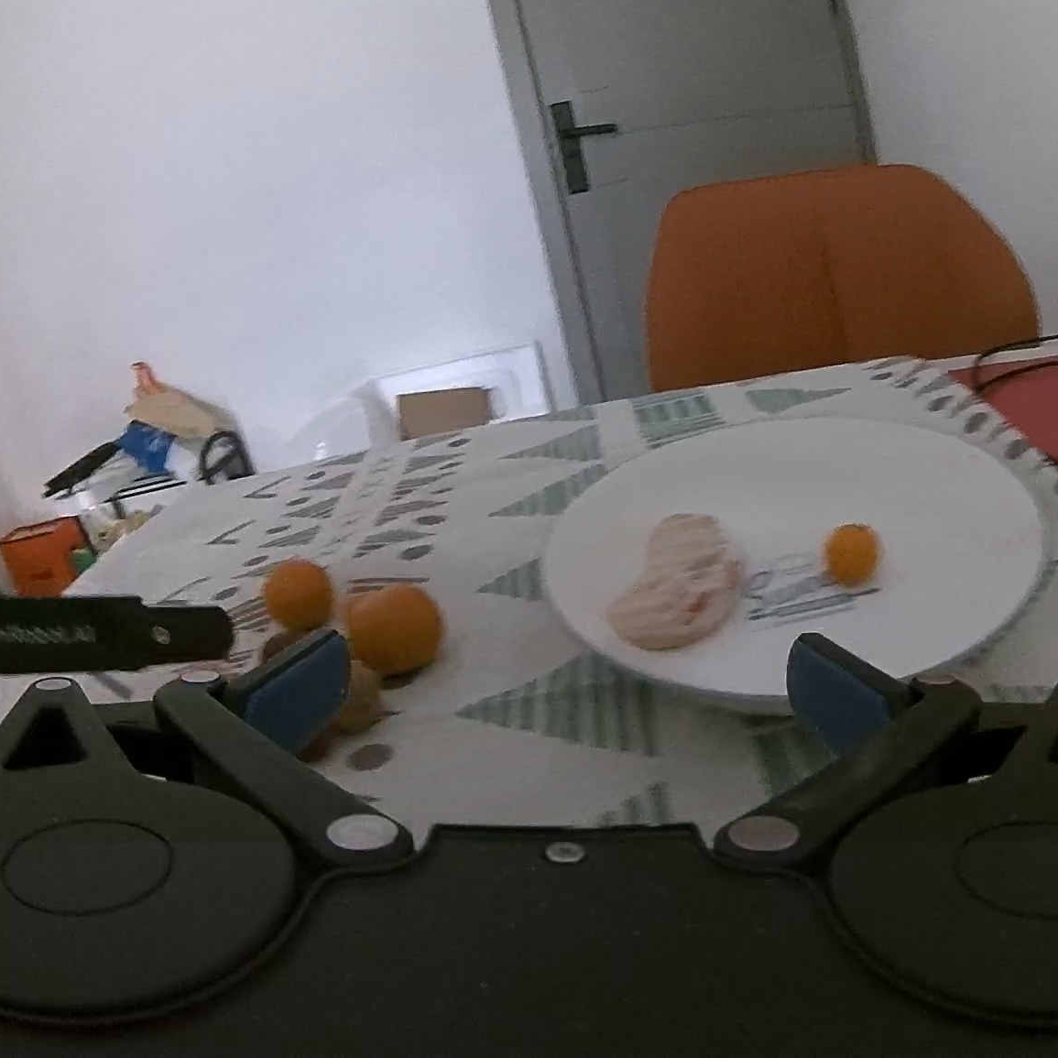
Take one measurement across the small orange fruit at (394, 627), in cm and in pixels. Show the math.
Real size ≈ 3.6 cm
Edges: (384, 588), (407, 672)
Size in pixels = √((407 − 384)² + (672 − 588)²) = 87 px
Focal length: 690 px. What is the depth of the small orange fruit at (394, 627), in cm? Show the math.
Depth = focal length × real size / size in pixels = 690 × 3.6 / 87 = 28.6 cm
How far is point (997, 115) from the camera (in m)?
0.890
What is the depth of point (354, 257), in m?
1.640
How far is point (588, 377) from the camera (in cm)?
172.8
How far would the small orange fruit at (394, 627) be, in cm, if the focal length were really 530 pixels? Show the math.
Depth = focal length × real size / size in pixels = 530 × 3.6 / 87 = 21.9 cm
